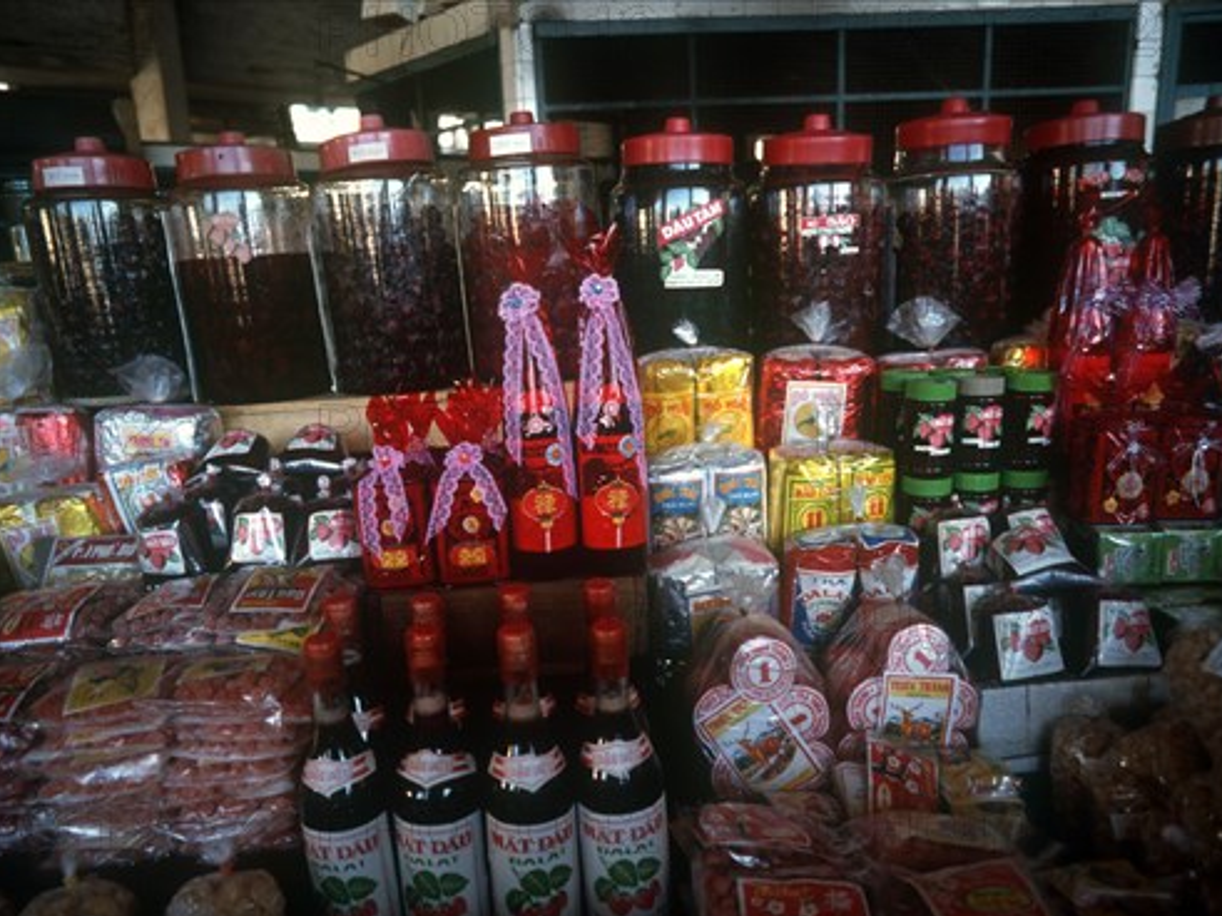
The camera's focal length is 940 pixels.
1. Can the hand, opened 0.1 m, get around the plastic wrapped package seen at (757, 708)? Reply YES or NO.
NO
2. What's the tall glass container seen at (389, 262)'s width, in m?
about 0.159 m
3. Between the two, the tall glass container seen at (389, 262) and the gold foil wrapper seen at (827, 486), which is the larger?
the tall glass container
